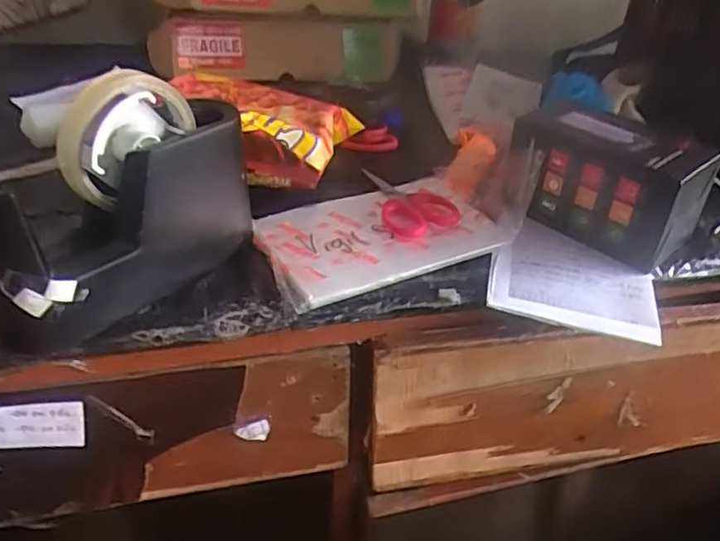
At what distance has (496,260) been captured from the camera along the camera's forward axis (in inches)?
19.12

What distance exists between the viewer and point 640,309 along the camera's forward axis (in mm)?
452

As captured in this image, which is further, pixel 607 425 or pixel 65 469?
pixel 607 425

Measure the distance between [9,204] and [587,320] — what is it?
0.360 m

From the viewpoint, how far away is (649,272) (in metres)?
0.478

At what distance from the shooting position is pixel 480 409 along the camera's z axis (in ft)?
1.573

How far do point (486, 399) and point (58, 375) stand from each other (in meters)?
0.296

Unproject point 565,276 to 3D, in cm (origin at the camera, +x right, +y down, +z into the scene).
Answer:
(15.8, 0.5, 47.0)

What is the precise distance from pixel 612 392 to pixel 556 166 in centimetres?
19.1

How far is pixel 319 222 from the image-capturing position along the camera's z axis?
1.650ft

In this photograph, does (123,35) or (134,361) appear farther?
(123,35)

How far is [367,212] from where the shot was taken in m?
0.521

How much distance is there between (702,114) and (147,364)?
2.166 feet

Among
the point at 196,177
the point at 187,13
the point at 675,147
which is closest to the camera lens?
the point at 196,177

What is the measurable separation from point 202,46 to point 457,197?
375 mm

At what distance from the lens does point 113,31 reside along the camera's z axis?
82.7cm

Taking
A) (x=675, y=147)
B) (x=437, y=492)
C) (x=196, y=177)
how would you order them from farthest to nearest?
1. (x=437, y=492)
2. (x=675, y=147)
3. (x=196, y=177)

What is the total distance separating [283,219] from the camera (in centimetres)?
50.8

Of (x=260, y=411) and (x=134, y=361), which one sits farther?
(x=260, y=411)

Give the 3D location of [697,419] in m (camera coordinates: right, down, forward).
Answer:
(0.293, 0.129, 0.522)

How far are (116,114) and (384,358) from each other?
0.232m

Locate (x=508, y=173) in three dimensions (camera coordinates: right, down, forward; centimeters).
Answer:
(13.0, -8.6, 54.1)

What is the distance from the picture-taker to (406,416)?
47.4 cm
